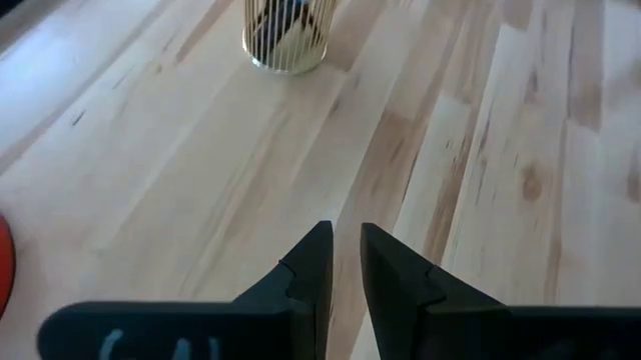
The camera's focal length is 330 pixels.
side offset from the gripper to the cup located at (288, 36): Left by 0.04 m.
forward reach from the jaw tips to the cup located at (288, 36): 0.19 m.
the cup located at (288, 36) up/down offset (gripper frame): Up by 0.08 m.
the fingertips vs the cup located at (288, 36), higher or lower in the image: Lower.
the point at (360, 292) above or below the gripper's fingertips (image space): Below.
